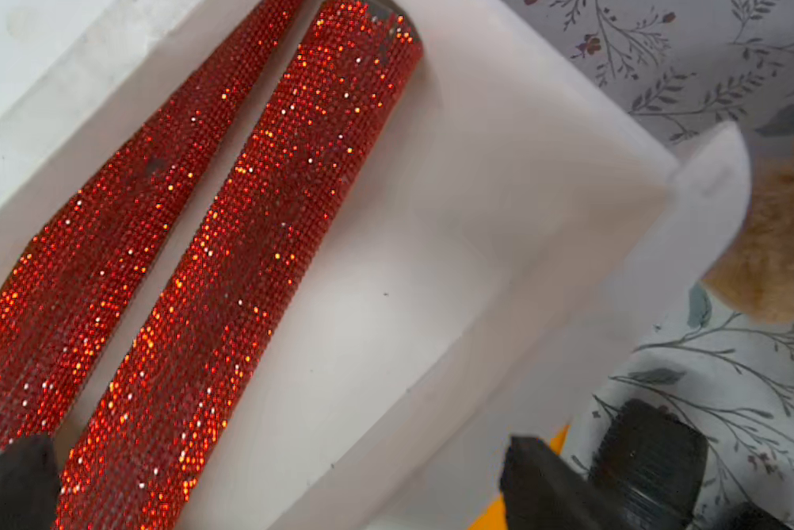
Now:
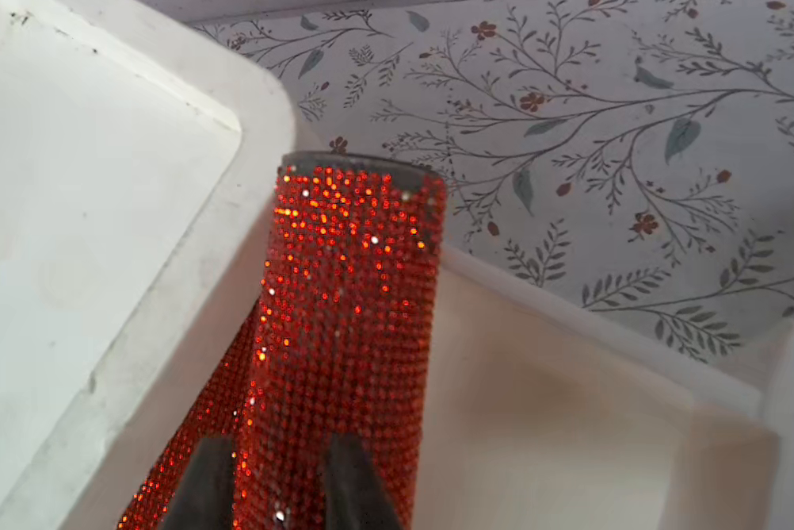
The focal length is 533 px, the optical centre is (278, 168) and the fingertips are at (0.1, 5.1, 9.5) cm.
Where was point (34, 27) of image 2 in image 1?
out of view
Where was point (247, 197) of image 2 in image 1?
out of view
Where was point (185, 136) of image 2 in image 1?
out of view
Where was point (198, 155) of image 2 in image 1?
out of view
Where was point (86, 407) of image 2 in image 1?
[129, 11]
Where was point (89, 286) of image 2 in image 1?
out of view
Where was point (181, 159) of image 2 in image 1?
out of view
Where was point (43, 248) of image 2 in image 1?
out of view
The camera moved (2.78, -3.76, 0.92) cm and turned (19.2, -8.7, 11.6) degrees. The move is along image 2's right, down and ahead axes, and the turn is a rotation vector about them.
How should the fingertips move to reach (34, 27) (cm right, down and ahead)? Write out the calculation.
Same point in image 1: out of view, so can't triangulate
Estimated depth ≈ 23.7 cm
Right of the camera ≈ -10.9 cm
Down from the camera ≈ -5.9 cm
From the fingertips = (right, down, depth) - fingertips = (-10.9, -5.9, 23.7) - (0.1, 5.1, 9.5) = (-11.0, -11.0, 14.2) cm
Between the fingers? no
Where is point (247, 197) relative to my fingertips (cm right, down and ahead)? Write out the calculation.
Same point in image 1: out of view, so can't triangulate
Estimated depth ≈ 13.5 cm
Right of the camera = (x - centre x) * depth / focal length = (247 - 278) * 13.5 / 533 = -0.8 cm
Down from the camera = (y - centre y) * depth / focal length = (197 - 168) * 13.5 / 533 = 0.7 cm
From the fingertips = (right, down, depth) - fingertips = (-0.8, 0.7, 13.5) - (0.1, 5.1, 9.5) = (-0.9, -4.4, 4.0) cm
Between the fingers? no
